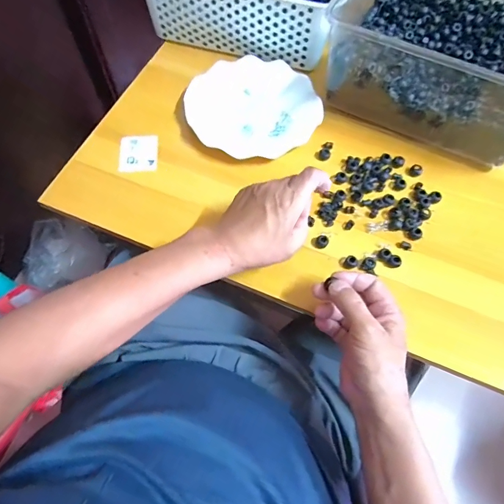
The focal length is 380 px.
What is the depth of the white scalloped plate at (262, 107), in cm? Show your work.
Edge pixels: (182, 105), (323, 106)
Physical size ≈ 20.3 cm
Apparent size = √((323 - 182)² + (106 - 105)²) = 141 px
Depth = focal length · physical size / apparent size = 380 · 20.3 / 141 = 54.7 cm
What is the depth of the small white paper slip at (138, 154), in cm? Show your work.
Edge pixels: (119, 154), (157, 154)
Physical size ≈ 5.3 cm
Apparent size = 157 - 119 = 38 px
Depth = focal length · physical size / apparent size = 380 · 5.3 / 38 = 53.0 cm
